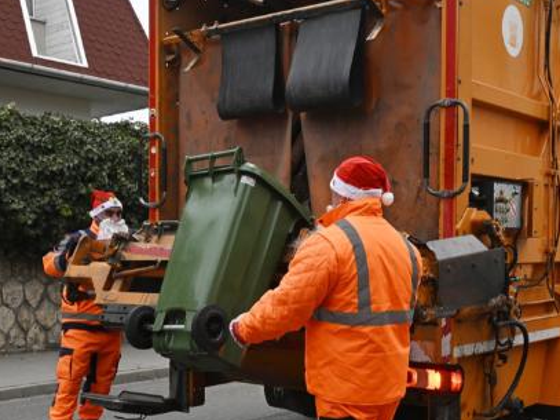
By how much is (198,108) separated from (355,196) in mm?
2449

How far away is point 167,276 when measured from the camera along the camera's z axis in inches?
168

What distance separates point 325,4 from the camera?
5.09 m

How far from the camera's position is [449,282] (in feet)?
13.8

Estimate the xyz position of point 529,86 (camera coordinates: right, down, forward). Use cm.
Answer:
(144, -72, 523)

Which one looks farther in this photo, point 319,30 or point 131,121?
point 131,121

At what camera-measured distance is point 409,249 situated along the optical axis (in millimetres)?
3868

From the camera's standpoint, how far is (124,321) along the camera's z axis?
15.0 ft

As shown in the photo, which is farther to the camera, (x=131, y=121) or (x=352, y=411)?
(x=131, y=121)

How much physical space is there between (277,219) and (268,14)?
2138 mm

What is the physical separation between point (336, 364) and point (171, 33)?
10.4ft

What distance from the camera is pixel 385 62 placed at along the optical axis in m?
5.00

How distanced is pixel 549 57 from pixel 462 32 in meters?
1.05

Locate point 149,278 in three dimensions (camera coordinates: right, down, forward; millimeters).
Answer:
(-710, 376, 5069)

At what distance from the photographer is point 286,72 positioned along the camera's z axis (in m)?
5.39

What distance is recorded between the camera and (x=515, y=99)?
505cm

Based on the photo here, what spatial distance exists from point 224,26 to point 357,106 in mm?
1137

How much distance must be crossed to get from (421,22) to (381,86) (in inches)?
15.8

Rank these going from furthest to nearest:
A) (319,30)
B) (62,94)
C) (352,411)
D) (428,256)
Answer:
(62,94)
(319,30)
(428,256)
(352,411)

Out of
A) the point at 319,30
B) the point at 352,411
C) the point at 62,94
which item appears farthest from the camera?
the point at 62,94

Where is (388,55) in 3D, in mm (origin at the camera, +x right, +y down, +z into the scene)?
(592, -839, 4991)

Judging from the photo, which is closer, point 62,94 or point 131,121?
point 131,121

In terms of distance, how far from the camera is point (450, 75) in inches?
181
